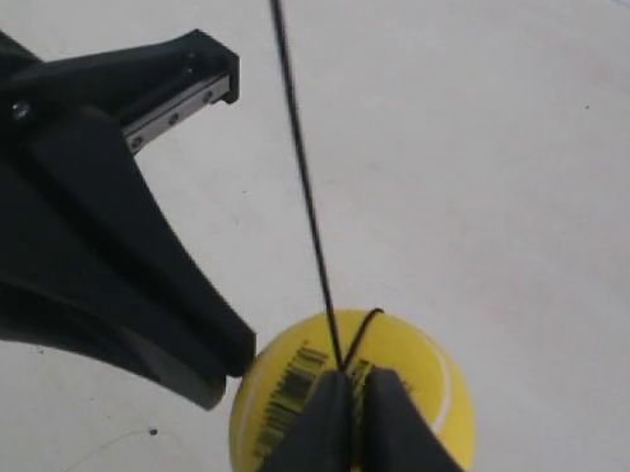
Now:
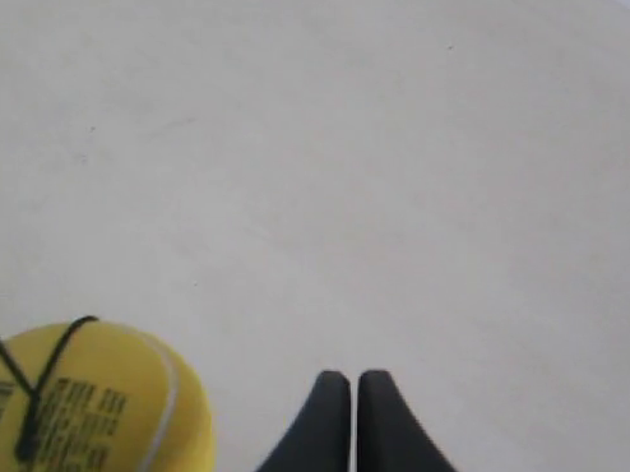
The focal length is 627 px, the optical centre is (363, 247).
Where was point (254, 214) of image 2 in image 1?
[392, 275]
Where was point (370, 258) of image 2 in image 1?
[511, 322]
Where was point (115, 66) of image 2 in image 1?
[263, 134]
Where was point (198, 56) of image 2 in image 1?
[338, 122]
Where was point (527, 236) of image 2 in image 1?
out of view
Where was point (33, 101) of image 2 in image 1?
[192, 168]
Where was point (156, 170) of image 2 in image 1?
[299, 231]
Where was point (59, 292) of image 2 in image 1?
hidden
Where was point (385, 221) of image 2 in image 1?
[526, 283]
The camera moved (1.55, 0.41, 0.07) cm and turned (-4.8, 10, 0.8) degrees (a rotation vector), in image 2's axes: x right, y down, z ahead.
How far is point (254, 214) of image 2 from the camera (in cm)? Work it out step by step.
In image 1: (392, 275)
Lens distortion: small
With the camera's turn undone = (392, 275) rotated by (4.8, -10, -0.8) degrees = (282, 223)
Shift in x = 282 - 254 = 28 px
Pixels from centre = 282 - 363 = -81 px
Depth = (focal length × move right - pixels from centre × move ahead) / shift = (627 × 1.55 - (-81) × 0.07) / 28 = (971.85 - (-5.67)) / 28 = 977.52 / 28 = 34.9 cm
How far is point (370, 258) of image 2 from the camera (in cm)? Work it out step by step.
In image 1: (511, 322)
Lens distortion: small
With the camera's turn undone = (511, 322) rotated by (4.8, -10, -0.8) degrees = (399, 267)
Shift in x = 399 - 370 = 29 px
Pixels from centre = 399 - 363 = 36 px
Depth = (focal length × move right - pixels from centre × move ahead) / shift = (627 × 1.55 - 36 × 0.07) / 29 = (971.85 - 2.52) / 29 = 969.33 / 29 = 33.4 cm
